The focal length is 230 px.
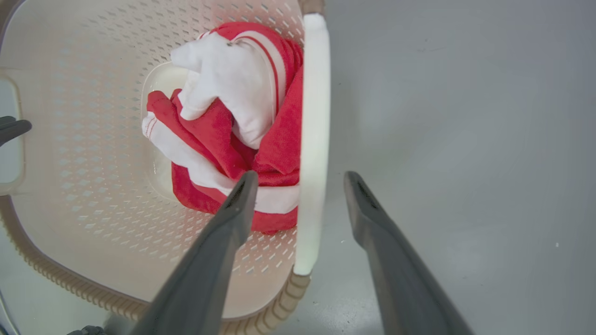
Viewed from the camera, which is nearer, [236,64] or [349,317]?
[236,64]

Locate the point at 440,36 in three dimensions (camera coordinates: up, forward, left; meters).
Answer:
(0.127, 0.222, -0.143)

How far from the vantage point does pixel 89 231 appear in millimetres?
230

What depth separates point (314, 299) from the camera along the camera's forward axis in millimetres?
296

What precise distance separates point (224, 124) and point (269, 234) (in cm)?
10.8

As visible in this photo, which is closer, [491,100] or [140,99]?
[491,100]

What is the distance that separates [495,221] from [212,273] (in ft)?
0.911

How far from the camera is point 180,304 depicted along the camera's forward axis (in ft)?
0.207

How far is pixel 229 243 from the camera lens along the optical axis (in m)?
0.084

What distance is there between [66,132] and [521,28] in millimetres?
481

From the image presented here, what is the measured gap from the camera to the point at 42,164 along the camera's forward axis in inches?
8.65

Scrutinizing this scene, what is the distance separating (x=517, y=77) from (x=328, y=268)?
281mm

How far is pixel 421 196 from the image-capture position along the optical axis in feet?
0.808

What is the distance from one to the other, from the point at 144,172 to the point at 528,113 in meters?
0.444

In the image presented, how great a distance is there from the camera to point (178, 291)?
0.215 feet

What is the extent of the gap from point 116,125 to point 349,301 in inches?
14.54

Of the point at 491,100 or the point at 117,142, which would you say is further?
the point at 117,142

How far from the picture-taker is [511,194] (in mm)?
222

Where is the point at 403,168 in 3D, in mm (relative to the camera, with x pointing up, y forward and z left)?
(-3, 248, -116)

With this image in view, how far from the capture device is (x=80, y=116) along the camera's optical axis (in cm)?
25.9

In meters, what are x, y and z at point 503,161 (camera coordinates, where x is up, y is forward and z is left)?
(0.004, 0.221, -0.206)
